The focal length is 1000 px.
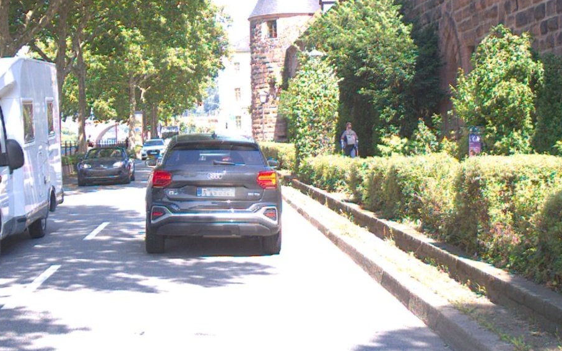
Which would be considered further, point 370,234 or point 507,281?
point 370,234

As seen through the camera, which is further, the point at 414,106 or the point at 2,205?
the point at 414,106

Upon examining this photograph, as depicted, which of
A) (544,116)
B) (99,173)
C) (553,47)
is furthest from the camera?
(99,173)

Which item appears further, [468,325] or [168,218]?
[168,218]

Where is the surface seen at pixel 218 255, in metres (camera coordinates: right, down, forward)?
(-0.81, 0.98, 12.90)

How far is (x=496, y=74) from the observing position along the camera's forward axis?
22.8 m

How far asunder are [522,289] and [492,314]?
0.94 feet

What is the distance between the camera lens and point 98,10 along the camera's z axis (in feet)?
186

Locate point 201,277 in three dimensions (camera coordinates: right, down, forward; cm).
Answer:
(-86, 106, 1088)

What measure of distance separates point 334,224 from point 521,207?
268 inches

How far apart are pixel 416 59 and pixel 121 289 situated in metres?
26.9

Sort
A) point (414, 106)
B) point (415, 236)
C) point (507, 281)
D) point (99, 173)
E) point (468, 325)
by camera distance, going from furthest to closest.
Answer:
point (414, 106)
point (99, 173)
point (415, 236)
point (507, 281)
point (468, 325)

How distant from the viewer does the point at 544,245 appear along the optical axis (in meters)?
8.06

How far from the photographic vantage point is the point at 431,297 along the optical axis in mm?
8588

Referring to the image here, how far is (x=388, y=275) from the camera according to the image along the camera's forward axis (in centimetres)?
1042

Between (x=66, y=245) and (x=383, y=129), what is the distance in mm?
23721

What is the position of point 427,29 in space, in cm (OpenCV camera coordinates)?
(537, -509, 3668)

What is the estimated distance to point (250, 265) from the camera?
39.1ft

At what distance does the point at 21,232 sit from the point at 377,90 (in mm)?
24793

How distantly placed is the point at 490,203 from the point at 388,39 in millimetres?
27619

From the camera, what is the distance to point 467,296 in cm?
863

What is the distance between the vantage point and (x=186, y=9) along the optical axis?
59.3 metres

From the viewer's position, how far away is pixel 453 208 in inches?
423
